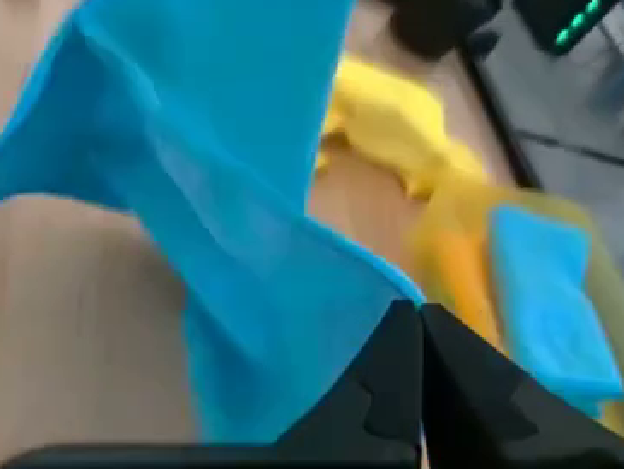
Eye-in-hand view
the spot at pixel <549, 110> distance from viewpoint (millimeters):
2899
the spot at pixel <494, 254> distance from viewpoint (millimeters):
431
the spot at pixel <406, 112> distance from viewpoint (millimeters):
477
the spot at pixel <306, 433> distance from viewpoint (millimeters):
61
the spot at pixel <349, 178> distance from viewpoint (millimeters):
490
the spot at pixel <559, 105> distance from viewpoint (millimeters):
3003
